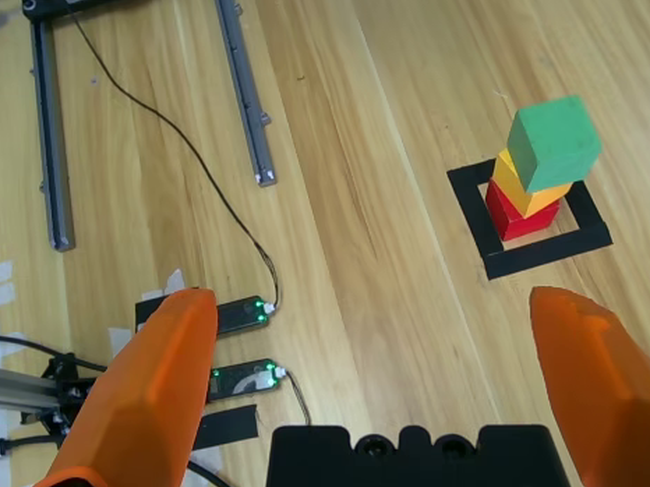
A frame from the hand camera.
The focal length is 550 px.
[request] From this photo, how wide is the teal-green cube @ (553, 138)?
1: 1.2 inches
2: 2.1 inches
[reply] 2
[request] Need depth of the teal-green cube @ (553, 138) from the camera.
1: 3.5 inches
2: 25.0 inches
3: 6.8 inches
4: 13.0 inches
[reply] 4
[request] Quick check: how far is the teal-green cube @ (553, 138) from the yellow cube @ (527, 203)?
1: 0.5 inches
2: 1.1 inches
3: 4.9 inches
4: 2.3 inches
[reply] 4
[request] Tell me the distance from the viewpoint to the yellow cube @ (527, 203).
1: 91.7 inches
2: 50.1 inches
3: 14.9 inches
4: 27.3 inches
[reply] 3
